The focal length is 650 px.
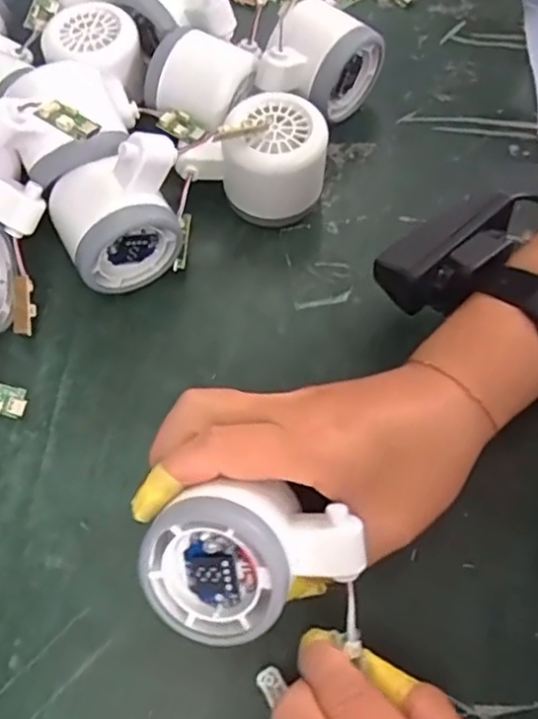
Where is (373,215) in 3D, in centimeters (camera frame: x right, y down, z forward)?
(6.2, -8.6, 38.9)

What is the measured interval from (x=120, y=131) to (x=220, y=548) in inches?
8.90

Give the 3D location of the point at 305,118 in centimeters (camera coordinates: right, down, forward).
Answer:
(2.0, -13.2, 35.1)

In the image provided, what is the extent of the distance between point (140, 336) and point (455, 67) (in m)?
0.284

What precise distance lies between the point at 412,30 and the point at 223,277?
0.788 feet

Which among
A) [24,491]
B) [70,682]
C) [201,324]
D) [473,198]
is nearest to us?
[70,682]

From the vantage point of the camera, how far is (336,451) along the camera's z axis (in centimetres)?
25.6

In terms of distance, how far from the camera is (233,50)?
0.377 metres

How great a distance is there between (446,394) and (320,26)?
243mm

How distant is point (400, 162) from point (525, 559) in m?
0.240

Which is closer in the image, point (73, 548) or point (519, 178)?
point (73, 548)

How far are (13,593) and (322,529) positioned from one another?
0.149 metres

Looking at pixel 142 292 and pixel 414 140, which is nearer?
pixel 142 292

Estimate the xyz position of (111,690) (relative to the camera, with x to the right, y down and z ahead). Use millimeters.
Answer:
(-69, 144, 282)

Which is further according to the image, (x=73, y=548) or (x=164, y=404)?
(x=164, y=404)

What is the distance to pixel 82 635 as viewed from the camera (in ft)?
0.948

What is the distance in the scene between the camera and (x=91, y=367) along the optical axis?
0.341 metres

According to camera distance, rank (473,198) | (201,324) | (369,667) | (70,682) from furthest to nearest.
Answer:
(473,198)
(201,324)
(70,682)
(369,667)

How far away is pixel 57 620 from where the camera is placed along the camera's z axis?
0.291 meters

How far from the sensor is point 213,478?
260 millimetres

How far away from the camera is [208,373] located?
1.122 ft

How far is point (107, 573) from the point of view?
0.984 feet

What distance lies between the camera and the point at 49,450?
32.3 cm
